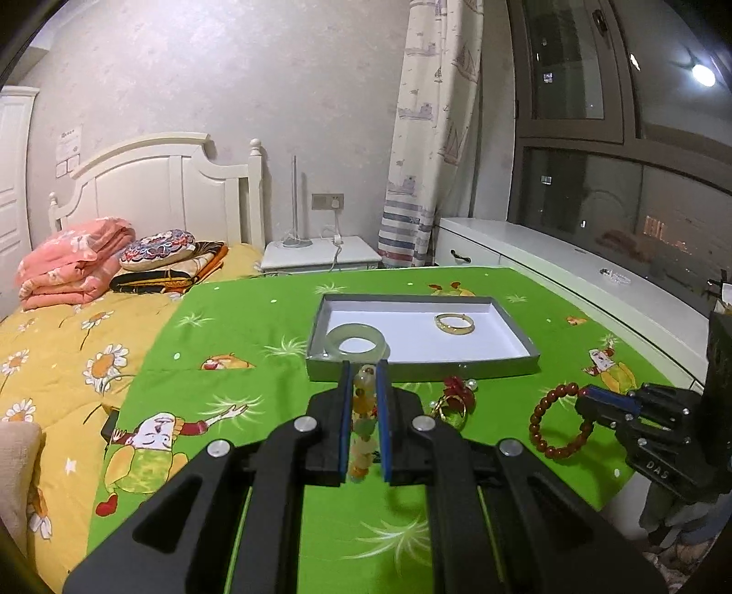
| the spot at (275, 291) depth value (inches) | 20.9 |
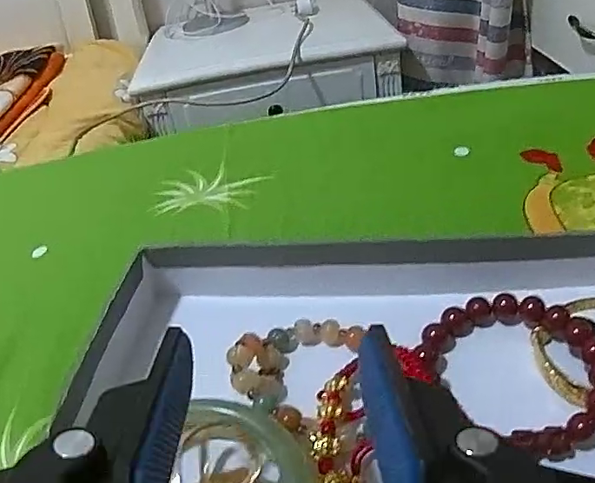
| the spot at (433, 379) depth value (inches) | 7.4 |
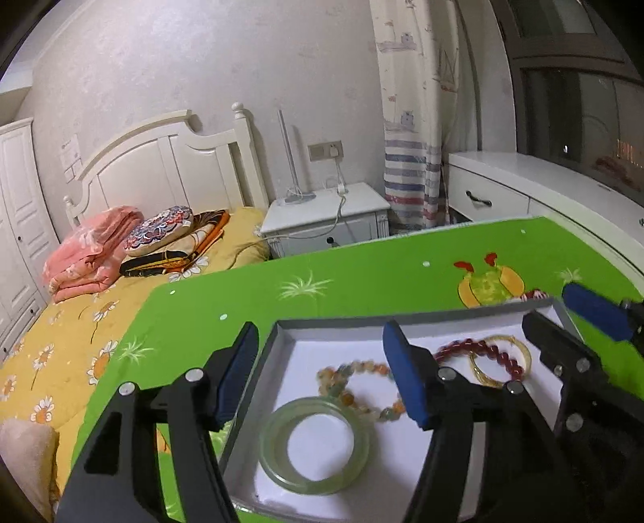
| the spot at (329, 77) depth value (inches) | 38.9 |
